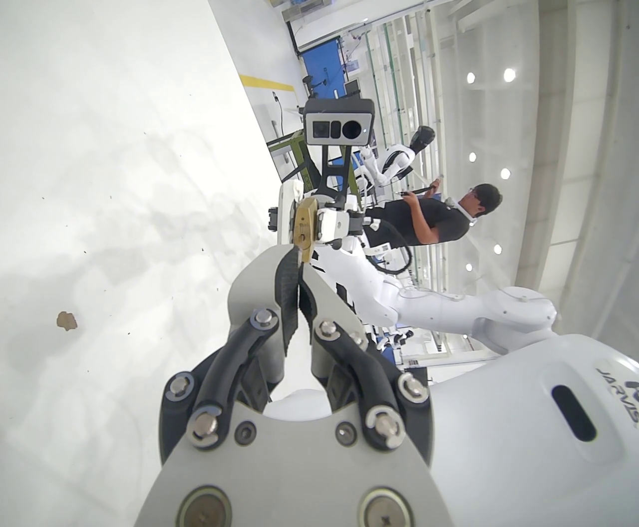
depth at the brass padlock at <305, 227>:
17 cm
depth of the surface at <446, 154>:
507 cm
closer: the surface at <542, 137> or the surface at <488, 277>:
The surface at <542, 137>
